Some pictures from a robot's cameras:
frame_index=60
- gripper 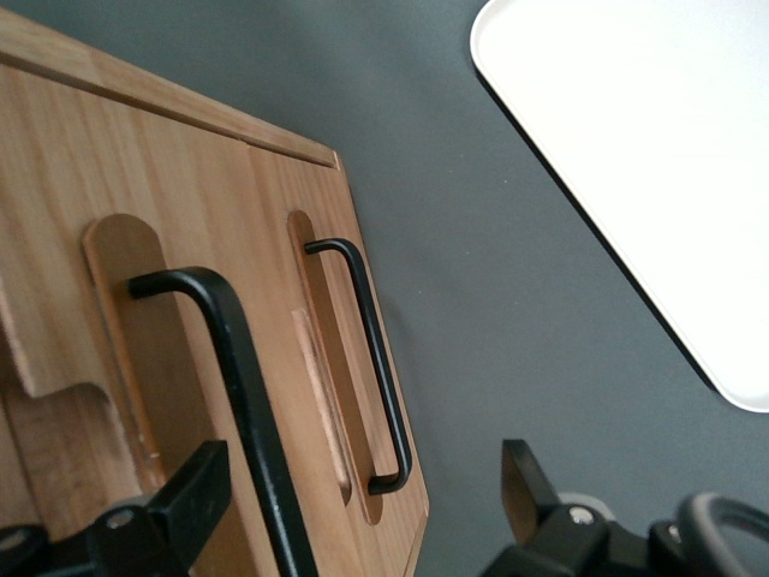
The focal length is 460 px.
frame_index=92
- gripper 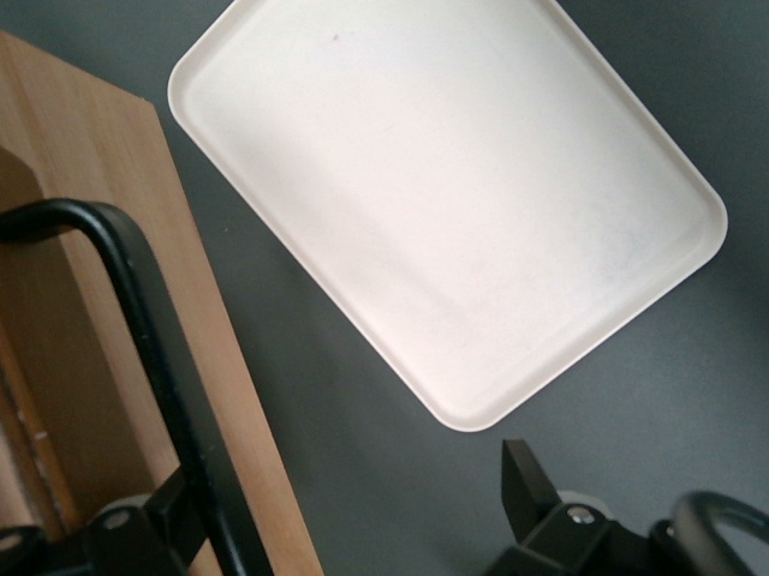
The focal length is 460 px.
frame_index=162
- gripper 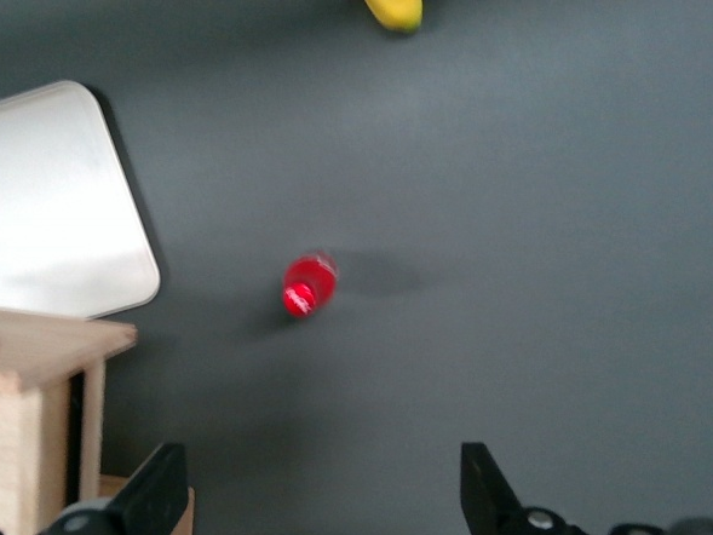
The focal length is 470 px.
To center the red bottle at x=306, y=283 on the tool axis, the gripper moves 3 cm to the left and 3 cm up.
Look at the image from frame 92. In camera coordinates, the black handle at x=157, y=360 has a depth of 11 cm.
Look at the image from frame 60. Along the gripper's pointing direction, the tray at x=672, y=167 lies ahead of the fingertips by 21 cm.
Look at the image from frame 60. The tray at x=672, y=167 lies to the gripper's right.
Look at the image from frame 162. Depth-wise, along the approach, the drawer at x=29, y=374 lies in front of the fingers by 15 cm.
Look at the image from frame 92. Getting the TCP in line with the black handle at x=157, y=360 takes 5 cm to the left and 4 cm up.
